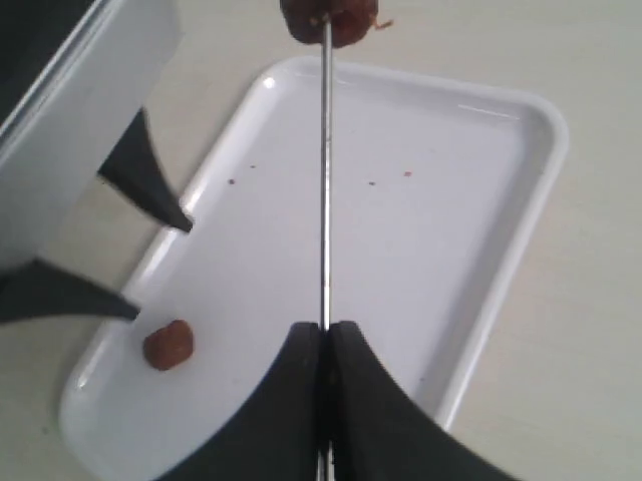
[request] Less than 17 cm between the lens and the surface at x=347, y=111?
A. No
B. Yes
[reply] A. No
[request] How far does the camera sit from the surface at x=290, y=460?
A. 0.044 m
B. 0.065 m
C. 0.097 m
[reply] B. 0.065 m
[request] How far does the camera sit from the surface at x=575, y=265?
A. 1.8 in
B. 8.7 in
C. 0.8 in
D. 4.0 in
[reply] B. 8.7 in
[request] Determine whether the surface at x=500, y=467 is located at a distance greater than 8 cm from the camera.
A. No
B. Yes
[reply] B. Yes
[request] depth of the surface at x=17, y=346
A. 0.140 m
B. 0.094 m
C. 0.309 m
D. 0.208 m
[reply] C. 0.309 m
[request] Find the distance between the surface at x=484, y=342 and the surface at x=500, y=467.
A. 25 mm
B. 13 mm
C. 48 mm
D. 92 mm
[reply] C. 48 mm
